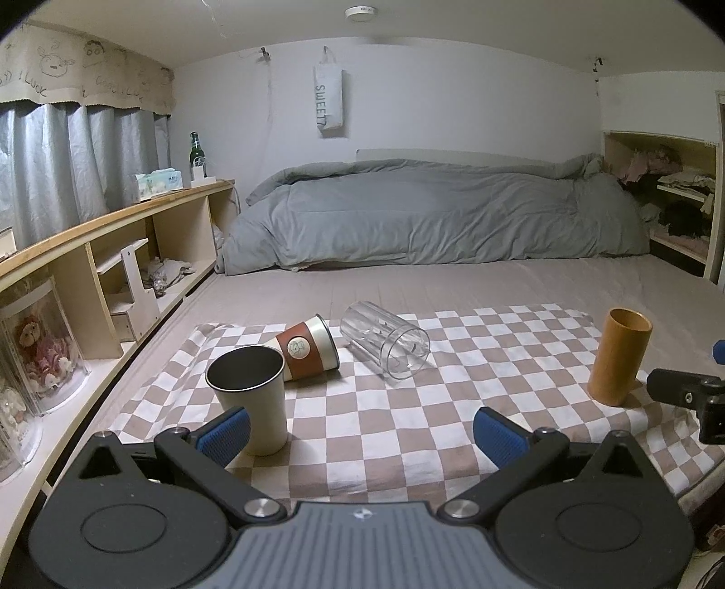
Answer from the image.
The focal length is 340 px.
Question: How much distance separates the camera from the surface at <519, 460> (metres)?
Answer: Around 0.078 metres.

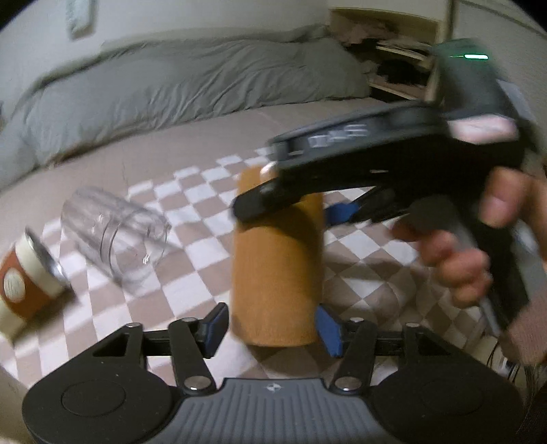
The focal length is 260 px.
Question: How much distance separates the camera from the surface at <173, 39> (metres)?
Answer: Around 0.849 metres.

